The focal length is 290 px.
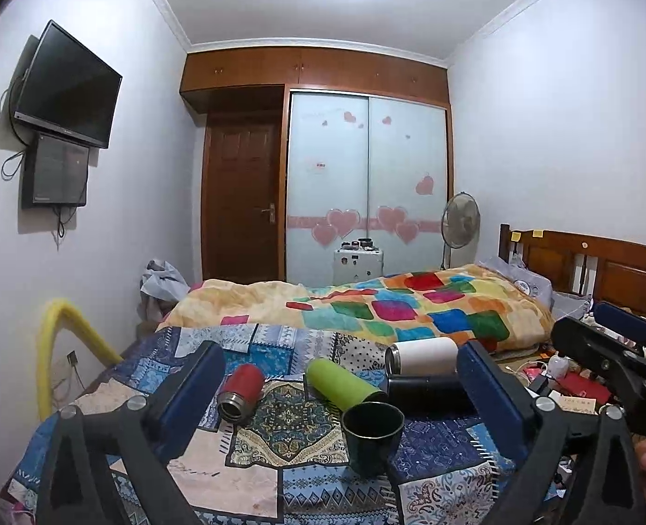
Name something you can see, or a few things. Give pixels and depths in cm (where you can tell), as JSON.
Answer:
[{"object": "patchwork quilt", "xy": [230, 473], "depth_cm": 27.7}, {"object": "dark green cup", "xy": [372, 436]}]

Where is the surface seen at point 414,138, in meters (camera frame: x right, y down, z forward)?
(0.819, -1.129, 2.322)

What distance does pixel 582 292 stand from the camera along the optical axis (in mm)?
1011

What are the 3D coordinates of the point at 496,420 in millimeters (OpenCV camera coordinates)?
(60, 56, 75)

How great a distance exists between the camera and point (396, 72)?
218.3 centimetres

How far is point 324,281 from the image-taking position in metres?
2.456

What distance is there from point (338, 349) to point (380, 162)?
1.983 metres

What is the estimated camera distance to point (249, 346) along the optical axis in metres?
0.728

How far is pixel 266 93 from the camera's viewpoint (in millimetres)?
2275

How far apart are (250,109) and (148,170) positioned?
4.609ft

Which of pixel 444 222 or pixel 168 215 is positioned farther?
pixel 168 215

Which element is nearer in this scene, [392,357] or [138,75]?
[392,357]

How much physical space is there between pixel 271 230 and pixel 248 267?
1.529 feet

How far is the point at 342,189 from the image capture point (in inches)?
92.93

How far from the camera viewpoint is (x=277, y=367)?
693 mm

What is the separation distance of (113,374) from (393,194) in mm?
2349

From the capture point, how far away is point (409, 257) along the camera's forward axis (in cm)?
247.2
